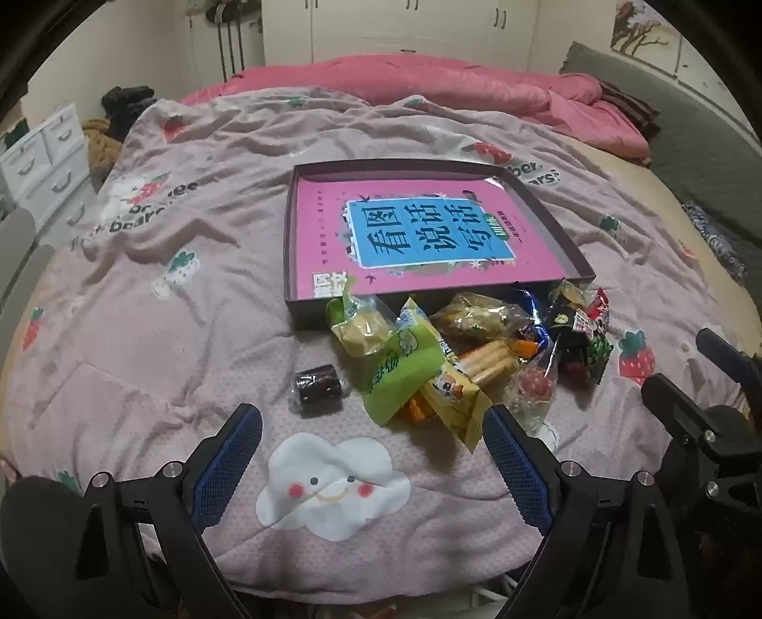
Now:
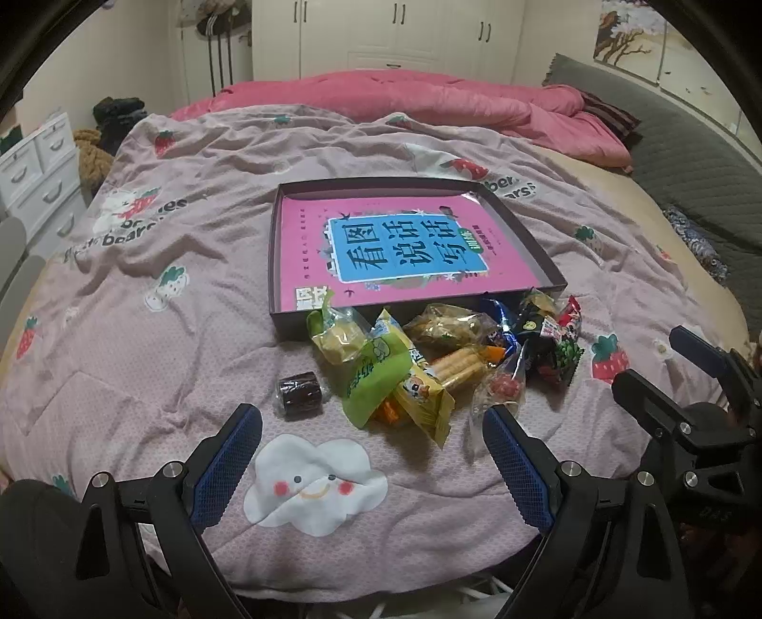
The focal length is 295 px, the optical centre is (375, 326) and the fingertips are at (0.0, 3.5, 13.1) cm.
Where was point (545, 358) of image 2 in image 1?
[574, 354]
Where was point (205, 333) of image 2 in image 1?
[216, 322]
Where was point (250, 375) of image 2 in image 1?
[264, 367]
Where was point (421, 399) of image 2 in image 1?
[453, 399]
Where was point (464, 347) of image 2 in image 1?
[494, 340]
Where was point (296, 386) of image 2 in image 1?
[314, 380]
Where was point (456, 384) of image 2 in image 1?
[486, 381]
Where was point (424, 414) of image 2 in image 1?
[455, 415]
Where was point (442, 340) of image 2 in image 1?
[471, 332]
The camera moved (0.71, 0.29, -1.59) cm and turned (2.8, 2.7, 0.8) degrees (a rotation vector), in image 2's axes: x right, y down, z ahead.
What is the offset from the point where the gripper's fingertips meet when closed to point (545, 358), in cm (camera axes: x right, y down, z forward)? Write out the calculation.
Same point in image 1: (574, 354)
Lens distortion: too large to triangulate
Depth ~ 21.2 cm
Right of the camera ~ 14.0 cm
Down from the camera ~ 2.7 cm
Offset = (right, down, depth) - fingertips = (14.0, 2.7, 21.2) - (0.0, 3.5, 13.1) = (14.0, -0.8, 8.1) cm
Is that point where the fingertips would close? no
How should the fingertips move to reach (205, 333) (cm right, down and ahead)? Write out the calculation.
Same point in image 1: (216, 322)
Lens distortion: too large to triangulate
Depth ~ 22.1 cm
Right of the camera ~ -14.4 cm
Down from the camera ~ 0.6 cm
Offset = (right, down, depth) - fingertips = (-14.4, 0.6, 22.1) - (0.0, 3.5, 13.1) = (-14.4, -2.9, 9.0) cm
Is that point where the fingertips would close? no
